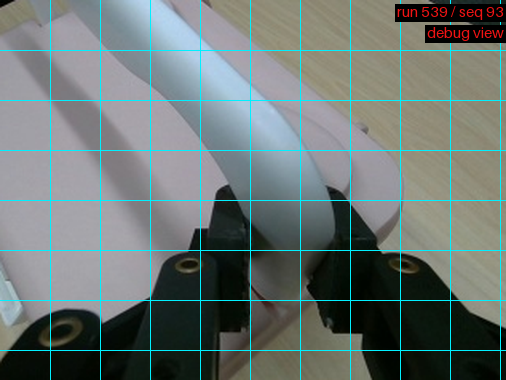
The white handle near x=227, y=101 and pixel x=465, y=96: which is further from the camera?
pixel x=465, y=96
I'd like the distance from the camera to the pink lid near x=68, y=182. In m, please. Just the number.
0.143
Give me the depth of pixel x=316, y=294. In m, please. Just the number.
0.088
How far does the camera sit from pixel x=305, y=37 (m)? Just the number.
0.386
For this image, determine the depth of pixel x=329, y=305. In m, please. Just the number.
0.080
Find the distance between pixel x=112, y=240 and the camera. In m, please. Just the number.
0.123
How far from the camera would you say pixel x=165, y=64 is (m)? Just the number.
0.076
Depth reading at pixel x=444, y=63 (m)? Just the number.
0.361
